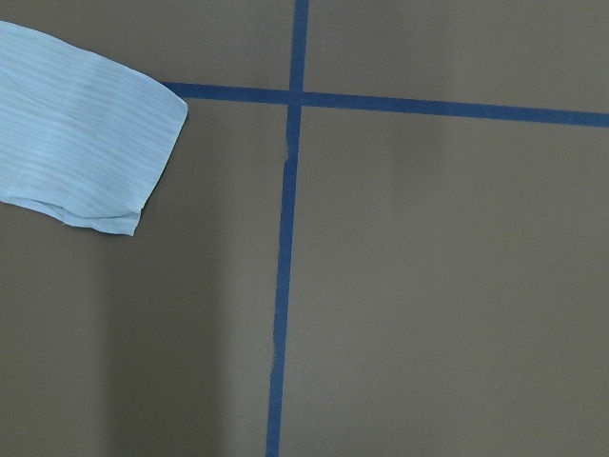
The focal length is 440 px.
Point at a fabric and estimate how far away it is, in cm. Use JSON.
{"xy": [89, 128], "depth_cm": 31.4}
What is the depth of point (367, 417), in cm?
33.9
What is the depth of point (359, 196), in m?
0.325
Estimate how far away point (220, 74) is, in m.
0.314
